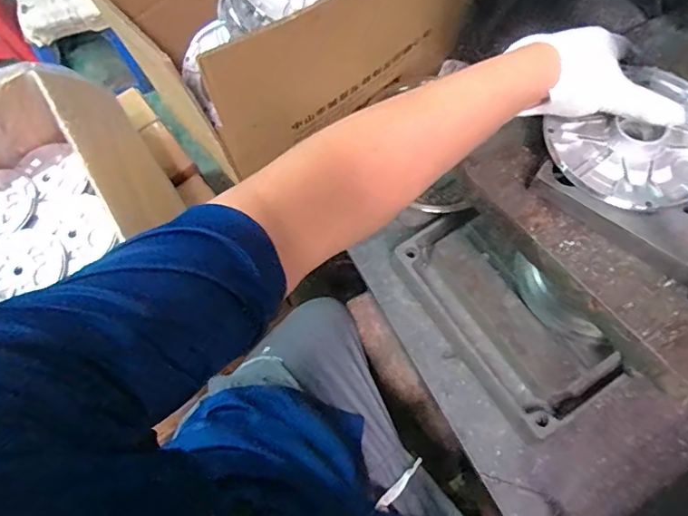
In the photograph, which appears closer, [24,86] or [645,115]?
[645,115]

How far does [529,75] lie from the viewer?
1.218 feet

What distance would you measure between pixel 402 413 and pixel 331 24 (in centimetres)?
76.2

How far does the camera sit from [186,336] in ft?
0.91

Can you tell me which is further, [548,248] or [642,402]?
[642,402]

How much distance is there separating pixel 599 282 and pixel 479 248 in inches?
11.13

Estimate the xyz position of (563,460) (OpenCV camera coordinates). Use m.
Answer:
(0.274, 0.253, 0.644)

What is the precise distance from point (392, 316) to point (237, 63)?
0.39 meters

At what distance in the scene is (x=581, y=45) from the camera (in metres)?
0.40

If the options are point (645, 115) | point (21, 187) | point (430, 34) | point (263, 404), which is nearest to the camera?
point (645, 115)

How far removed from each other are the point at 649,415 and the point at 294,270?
54.7cm

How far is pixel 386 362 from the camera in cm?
101.7

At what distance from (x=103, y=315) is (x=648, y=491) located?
669 mm

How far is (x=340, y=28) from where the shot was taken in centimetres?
61.6

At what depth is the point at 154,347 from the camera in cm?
26.3

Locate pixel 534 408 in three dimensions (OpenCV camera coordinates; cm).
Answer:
(23.2, 18.4, 62.7)

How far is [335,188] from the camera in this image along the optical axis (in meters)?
0.35

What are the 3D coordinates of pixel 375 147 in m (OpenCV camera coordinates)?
(0.021, -0.075, 0.346)

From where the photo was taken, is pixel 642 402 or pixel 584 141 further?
pixel 642 402

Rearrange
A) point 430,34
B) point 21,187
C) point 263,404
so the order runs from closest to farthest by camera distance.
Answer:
1. point 263,404
2. point 430,34
3. point 21,187

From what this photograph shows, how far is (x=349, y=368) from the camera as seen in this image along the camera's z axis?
0.74 metres

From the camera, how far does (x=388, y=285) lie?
735mm

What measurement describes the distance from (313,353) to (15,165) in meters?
0.61
